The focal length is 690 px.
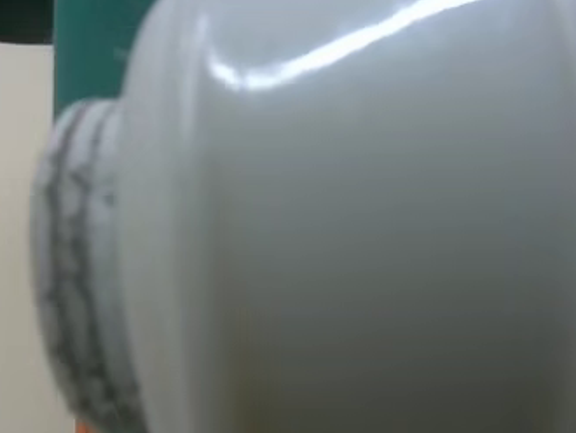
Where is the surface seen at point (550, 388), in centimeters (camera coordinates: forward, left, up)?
(4.9, -1.9, -1.2)

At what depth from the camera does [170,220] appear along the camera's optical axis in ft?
0.16

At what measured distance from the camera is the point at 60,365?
58mm

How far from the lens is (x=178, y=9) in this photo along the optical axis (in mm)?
58

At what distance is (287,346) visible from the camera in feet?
0.16

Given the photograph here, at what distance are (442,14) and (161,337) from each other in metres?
0.03

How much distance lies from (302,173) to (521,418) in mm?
24

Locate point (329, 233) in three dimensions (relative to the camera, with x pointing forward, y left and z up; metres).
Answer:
(0.048, -0.003, -0.001)

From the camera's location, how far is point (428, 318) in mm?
48

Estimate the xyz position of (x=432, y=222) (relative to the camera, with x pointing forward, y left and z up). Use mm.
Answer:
(48, -10, 0)

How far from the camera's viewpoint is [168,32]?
0.06m

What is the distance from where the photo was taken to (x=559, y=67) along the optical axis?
0.05 m

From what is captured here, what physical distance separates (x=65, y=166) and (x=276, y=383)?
0.03m

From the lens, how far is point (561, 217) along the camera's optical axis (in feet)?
0.15

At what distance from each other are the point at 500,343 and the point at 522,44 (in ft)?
0.07

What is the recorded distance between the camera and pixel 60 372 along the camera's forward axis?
58mm
